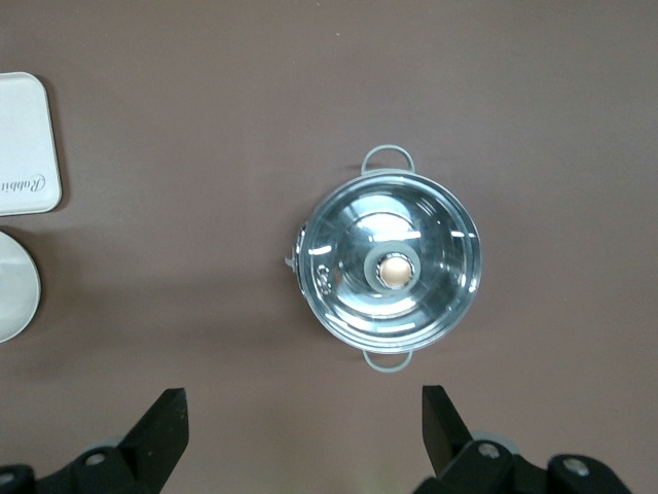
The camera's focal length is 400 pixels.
* **tool tip to the steel pot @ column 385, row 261 (metres):** 0.317
